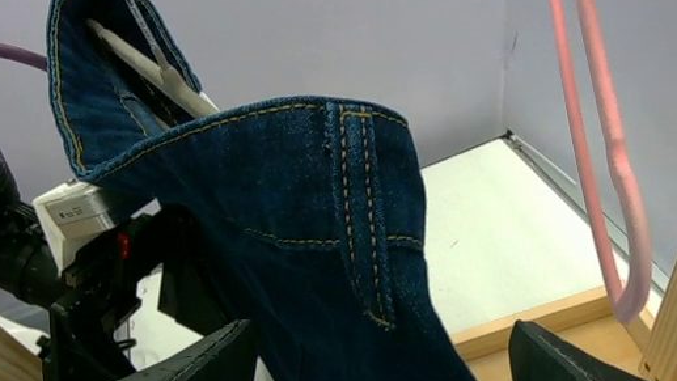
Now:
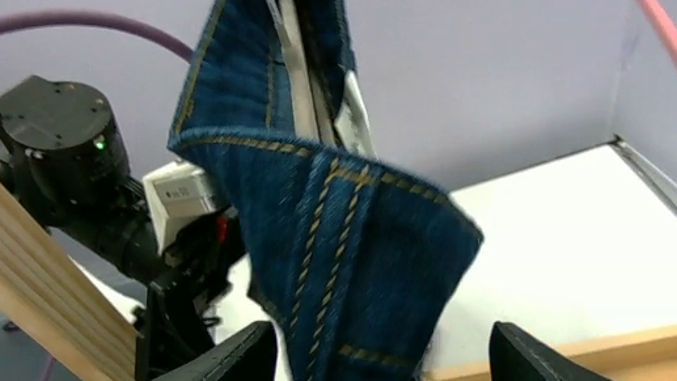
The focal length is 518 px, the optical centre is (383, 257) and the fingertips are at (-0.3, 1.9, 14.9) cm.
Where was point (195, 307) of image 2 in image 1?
[103, 325]
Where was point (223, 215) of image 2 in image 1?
[124, 230]
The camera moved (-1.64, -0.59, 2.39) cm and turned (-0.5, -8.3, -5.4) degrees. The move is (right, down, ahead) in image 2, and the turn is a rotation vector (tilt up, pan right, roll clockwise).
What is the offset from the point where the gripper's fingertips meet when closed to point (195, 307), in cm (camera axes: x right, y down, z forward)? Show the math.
In image 1: (103, 325)
Lens distortion: small
Corrected for the turn = (103, 325) rotated by (0.5, 8.3, 5.4) degrees = (189, 295)
Shift in y = 295 − 307 = -12 px
Pixels from centre = 295 − 257 = 38 px
Depth = (focal length × move down − pixels from centre × move ahead) / shift = (518 × (-0.59) − 38 × 2.39) / (-12) = (-305.62 − 90.82) / (-12) = -396.44 / (-12) = 33.0 cm
Right of the camera = (x − centre x) × depth / focal length = (195 − 383) × 33.0 / 518 = -12.0 cm
Down from the camera = (y − centre y) × depth / focal length = (307 − 257) × 33.0 / 518 = 3.2 cm
From the fingertips = (right, down, depth) − fingertips = (-12.0, 3.2, 33.0) − (-0.3, 1.9, 14.9) = (-11.7, 1.3, 18.1) cm
If I closed now, would that point be between the fingertips? no
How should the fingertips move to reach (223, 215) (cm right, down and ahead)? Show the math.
In image 1: (124, 230)
Lens distortion: small, but the parallax is too slight for a reliable depth
Estimated depth ≈ 33.4 cm
Right of the camera = (x − centre x) × depth / focal length = (223 − 383) × 33.4 / 518 = -10.3 cm
Down from the camera = (y − centre y) × depth / focal length = (215 − 257) × 33.4 / 518 = -2.7 cm
From the fingertips = (right, down, depth) − fingertips = (-10.3, -2.7, 33.4) − (-0.3, 1.9, 14.9) = (-10.0, -4.6, 18.5) cm
If I closed now, would that point be between the fingertips? no
